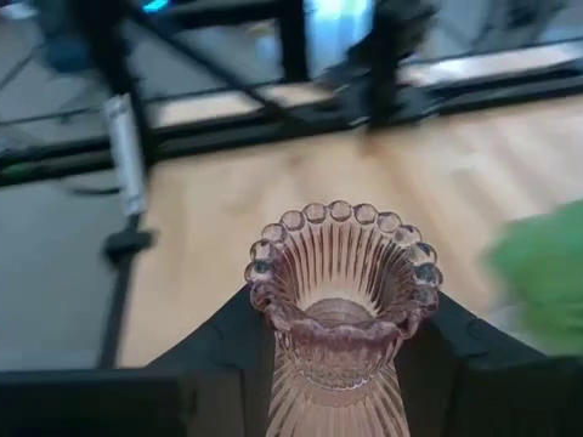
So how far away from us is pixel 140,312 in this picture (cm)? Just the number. 39
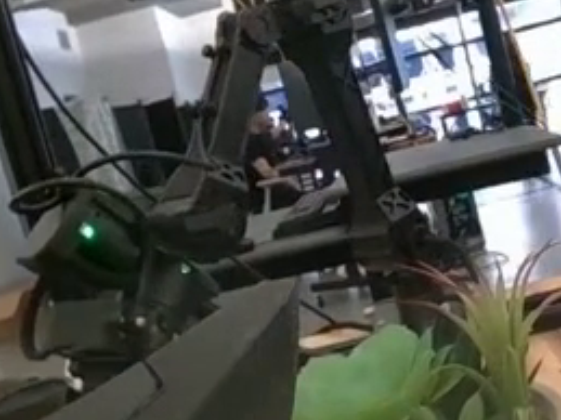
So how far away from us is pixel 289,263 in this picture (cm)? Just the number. 131
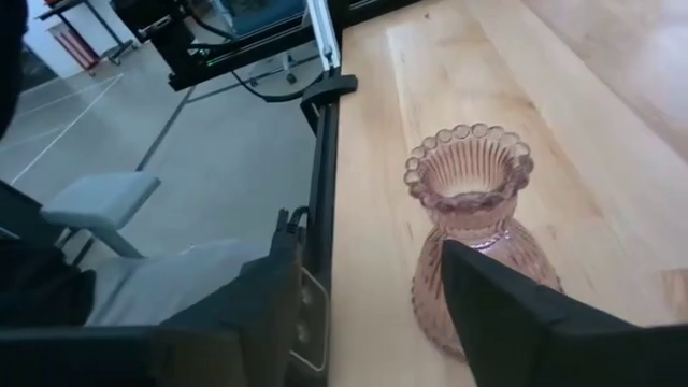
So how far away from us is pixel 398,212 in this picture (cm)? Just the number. 22
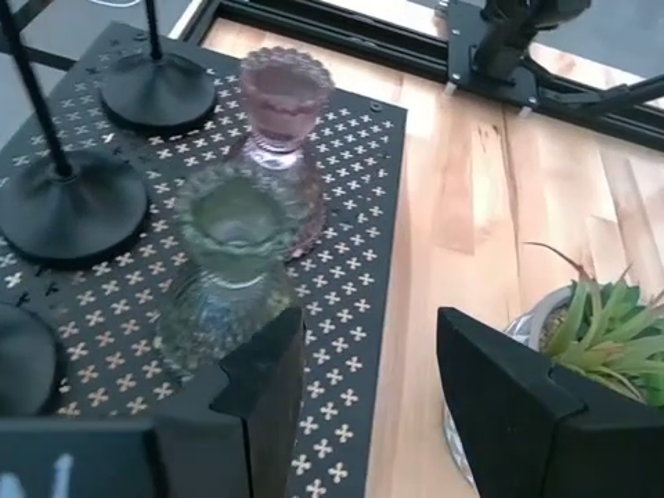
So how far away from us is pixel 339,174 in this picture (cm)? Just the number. 28
